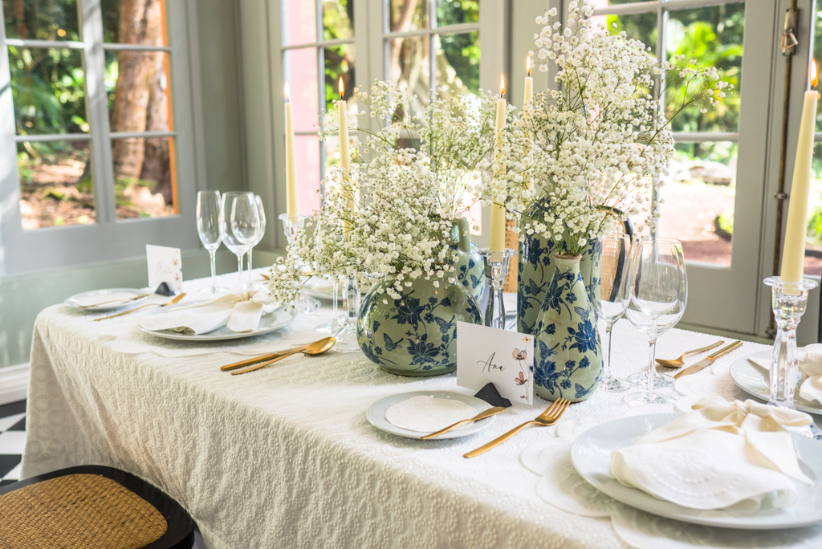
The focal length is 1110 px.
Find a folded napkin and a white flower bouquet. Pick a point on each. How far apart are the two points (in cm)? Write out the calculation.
Folded napkin: pixel (717, 457), depth ≈ 125.5 cm
White flower bouquet: pixel (392, 193), depth ≈ 158.3 cm
Difference across the image ≈ 49.3 cm
Depth difference = 158.3 - 125.5 = 32.8 cm
Straight-line distance = √(difference across the image² + depth difference²) = √(49.3² + 32.8²) = 59.2 cm
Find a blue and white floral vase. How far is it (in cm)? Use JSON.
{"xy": [567, 336], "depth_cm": 151.1}
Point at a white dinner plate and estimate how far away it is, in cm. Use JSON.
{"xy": [224, 331], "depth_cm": 189.6}
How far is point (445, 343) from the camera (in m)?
1.652
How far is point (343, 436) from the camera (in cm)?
145.9
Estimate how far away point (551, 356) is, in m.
1.525
